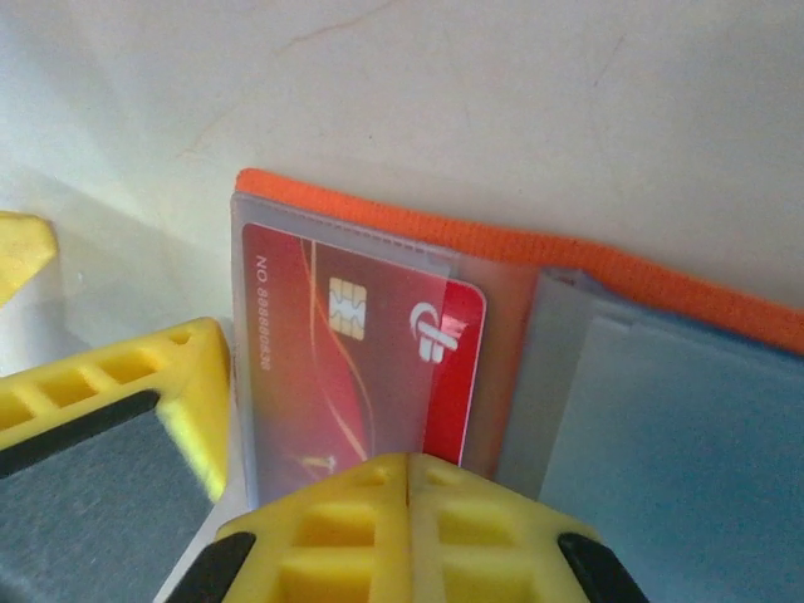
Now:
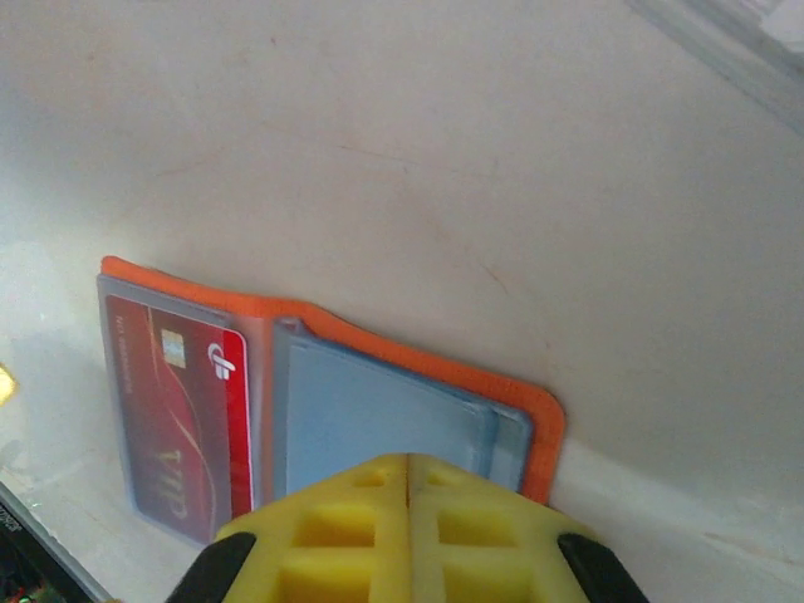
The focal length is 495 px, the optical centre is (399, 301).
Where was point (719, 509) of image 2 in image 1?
out of view
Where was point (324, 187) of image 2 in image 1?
[701, 17]
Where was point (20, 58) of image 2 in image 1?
out of view
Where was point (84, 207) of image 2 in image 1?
[151, 116]
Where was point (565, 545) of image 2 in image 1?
on the gripper
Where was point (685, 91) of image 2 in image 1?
out of view
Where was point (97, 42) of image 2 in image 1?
out of view
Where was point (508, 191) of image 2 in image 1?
out of view
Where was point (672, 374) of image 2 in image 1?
out of view
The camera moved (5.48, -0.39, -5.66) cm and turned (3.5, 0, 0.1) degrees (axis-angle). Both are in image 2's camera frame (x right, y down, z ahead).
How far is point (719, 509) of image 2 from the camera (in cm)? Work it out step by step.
Match in image 1: out of view, so can't triangulate
Estimated depth ≈ 8.9 cm
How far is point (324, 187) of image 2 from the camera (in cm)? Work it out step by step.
Match in image 1: (701, 17)
Lens distortion: small
Without the rotation = (701, 17) rotated by (-3.5, 0, -0.1) degrees = (691, 55)
Disparity in x = 691 − 324 = 367 px
Pixels from centre = 691 − 399 = 292 px
Depth = (focal length × move right − pixels from centre × move ahead) / disparity = (495 × 5.48 − 292 × (-5.66)) / 367 = (2712.6 − (-1652.72)) / 367 = 4365.32 / 367 = 11.9 cm
